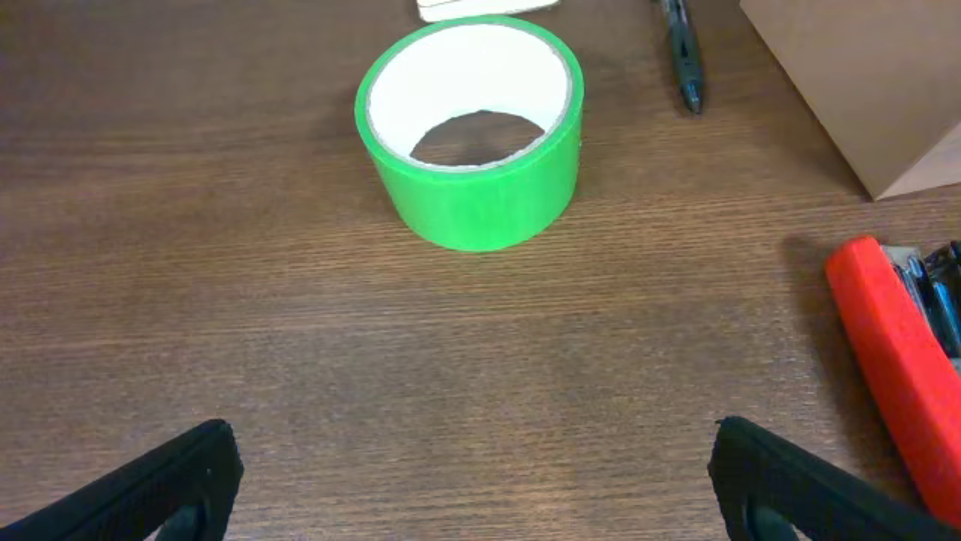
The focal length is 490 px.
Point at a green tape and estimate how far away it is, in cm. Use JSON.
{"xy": [472, 65], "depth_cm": 22.3}
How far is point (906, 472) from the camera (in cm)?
15.6
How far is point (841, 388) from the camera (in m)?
0.169
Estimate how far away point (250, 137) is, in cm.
26.0
